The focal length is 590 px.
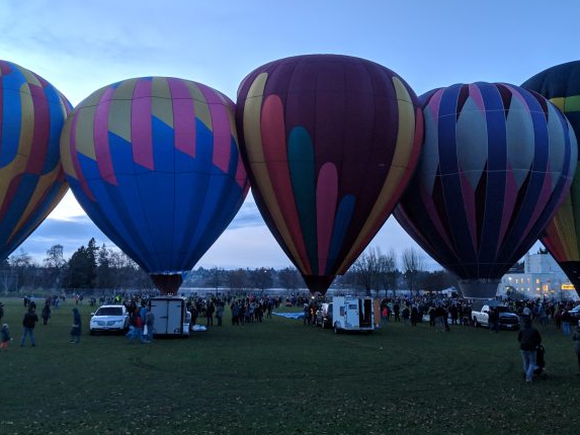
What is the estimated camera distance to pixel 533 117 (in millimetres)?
27557

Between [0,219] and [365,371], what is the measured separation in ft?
71.0

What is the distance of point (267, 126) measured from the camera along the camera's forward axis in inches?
1023

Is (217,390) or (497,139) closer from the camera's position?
(217,390)

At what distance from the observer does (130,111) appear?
25018 millimetres

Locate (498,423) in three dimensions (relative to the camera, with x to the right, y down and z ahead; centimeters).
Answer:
(285, 281, 788)

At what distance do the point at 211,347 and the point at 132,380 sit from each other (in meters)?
6.18

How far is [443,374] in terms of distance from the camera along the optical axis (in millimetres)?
12121

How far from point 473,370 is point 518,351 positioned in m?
4.37

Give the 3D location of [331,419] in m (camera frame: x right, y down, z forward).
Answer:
(0.58, 2.81, 8.10)

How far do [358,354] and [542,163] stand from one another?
16688 millimetres

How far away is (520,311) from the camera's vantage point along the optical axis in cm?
2969

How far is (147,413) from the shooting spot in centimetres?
848

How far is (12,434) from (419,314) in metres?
24.3

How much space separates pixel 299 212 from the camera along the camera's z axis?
86.1ft

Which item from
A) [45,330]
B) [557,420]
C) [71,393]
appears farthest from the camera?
[45,330]

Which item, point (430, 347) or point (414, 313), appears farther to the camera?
point (414, 313)

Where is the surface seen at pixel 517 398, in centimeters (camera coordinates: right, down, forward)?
(380, 301, 963)

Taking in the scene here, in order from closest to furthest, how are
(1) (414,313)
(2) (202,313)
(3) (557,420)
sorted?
(3) (557,420), (1) (414,313), (2) (202,313)

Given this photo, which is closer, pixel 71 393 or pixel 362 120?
pixel 71 393

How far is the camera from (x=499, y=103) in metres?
27.7

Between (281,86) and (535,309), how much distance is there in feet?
61.5

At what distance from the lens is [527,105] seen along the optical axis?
27.8 metres
